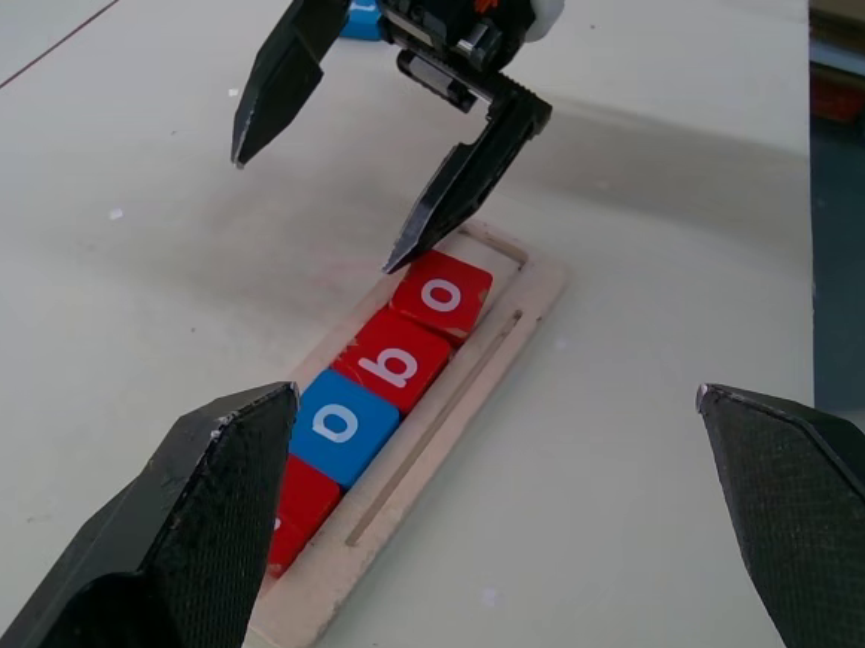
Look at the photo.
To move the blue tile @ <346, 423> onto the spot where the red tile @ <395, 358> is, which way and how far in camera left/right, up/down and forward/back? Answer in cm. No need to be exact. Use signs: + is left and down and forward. -1, -2, +1
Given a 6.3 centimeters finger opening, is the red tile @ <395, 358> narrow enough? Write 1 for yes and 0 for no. 1
